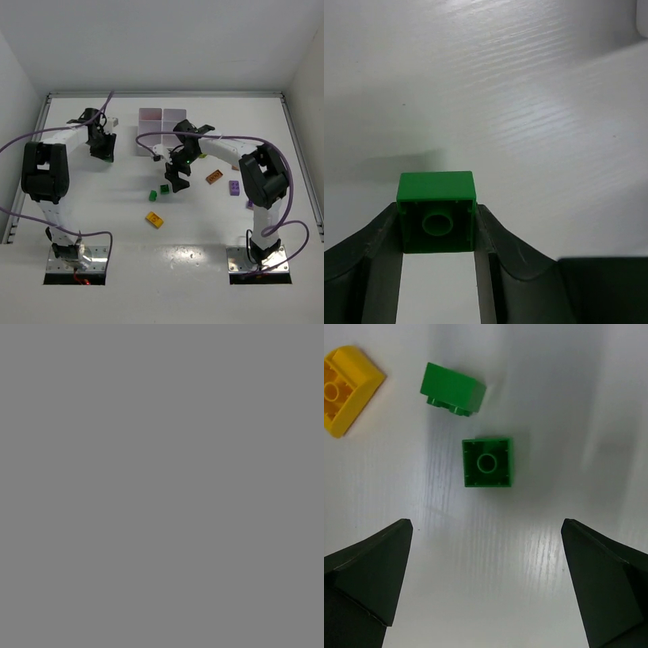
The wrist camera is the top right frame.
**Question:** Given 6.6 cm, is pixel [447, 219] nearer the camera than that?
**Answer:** No.

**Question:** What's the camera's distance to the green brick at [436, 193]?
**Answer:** About 12.5 cm.

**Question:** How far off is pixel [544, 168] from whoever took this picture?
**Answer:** About 18.5 cm.

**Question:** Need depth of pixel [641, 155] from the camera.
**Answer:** About 19.9 cm.

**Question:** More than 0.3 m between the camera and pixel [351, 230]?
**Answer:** No.

